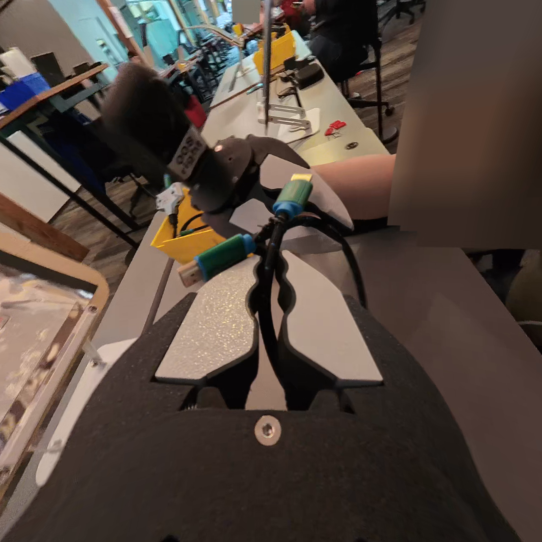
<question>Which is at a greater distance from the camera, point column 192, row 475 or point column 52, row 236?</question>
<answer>point column 52, row 236</answer>
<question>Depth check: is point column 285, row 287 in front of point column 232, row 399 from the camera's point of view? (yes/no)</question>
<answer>Yes.</answer>
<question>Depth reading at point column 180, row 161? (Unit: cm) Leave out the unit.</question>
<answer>18.9</answer>
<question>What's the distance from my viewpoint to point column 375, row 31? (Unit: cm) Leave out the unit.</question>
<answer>145.9</answer>
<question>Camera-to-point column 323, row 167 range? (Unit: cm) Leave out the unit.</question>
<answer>34.4</answer>
